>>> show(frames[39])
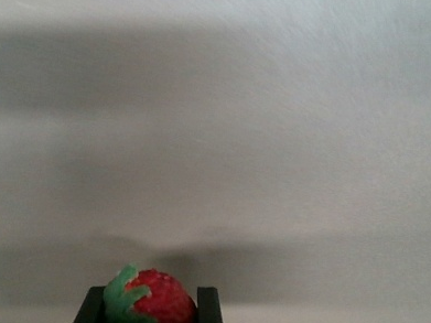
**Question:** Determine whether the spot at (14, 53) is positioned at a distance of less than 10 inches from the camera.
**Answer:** yes

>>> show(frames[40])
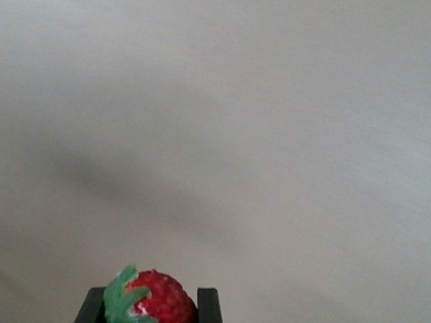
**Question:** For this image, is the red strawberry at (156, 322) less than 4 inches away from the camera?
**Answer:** no

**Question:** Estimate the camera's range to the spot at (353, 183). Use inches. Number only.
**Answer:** 11.3

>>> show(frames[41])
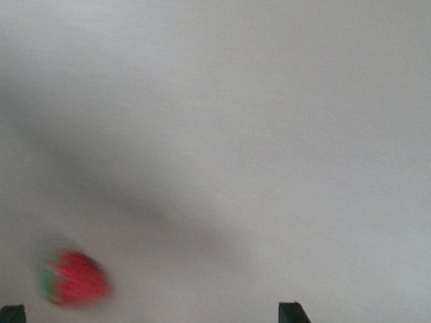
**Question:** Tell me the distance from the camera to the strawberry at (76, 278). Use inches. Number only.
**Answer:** 9.1

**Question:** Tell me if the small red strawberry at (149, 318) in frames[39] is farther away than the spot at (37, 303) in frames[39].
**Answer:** no

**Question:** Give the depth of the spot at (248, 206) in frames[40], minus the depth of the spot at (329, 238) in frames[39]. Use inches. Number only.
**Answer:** 4.9

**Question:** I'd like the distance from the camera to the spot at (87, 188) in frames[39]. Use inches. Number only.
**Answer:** 6.2

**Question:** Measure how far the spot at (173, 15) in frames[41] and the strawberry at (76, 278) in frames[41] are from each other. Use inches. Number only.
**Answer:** 6.1

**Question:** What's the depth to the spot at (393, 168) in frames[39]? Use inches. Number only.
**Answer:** 6.4

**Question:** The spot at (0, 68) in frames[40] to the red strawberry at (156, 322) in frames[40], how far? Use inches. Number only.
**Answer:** 10.0

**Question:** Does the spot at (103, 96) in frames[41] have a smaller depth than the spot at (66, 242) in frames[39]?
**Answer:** no

